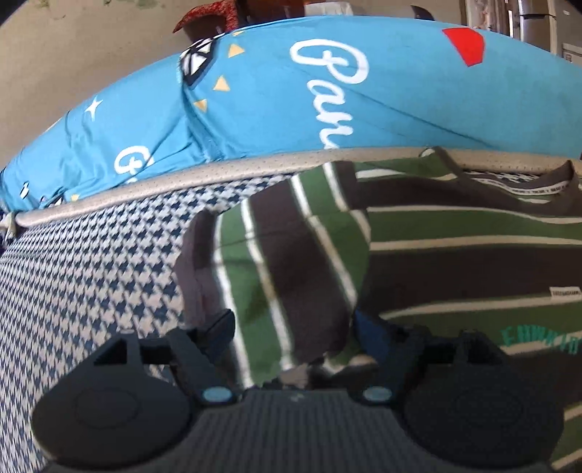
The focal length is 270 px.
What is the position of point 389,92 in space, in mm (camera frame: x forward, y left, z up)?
(253, -103, 176)

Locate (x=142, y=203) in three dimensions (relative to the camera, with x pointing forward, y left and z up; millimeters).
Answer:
(309, 202, 62)

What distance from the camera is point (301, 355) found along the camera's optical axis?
0.150m

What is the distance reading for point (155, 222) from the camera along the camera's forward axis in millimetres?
273

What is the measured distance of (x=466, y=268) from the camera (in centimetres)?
15.9

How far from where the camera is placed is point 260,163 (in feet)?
0.966

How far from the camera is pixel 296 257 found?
19.6 centimetres

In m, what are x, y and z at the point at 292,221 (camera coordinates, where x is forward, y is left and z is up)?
(0.217, 0.004, 0.024)

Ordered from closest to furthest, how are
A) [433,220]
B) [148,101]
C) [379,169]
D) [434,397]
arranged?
1. [434,397]
2. [433,220]
3. [379,169]
4. [148,101]

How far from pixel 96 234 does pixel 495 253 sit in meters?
0.438

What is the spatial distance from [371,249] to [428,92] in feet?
0.696

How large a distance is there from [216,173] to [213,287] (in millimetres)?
167

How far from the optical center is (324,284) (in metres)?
0.176

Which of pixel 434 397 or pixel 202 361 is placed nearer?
pixel 434 397

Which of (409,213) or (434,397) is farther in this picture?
(409,213)

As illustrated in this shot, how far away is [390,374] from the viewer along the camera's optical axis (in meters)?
0.068

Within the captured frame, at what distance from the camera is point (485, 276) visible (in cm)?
15.3

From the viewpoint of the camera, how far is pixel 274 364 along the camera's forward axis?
15.3 centimetres

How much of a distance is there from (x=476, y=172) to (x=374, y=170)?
5.29 inches

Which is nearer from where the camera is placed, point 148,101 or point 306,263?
point 306,263

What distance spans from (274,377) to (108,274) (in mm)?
208

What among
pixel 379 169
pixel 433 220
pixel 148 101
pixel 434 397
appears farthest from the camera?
pixel 148 101

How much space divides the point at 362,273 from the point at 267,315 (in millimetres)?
68
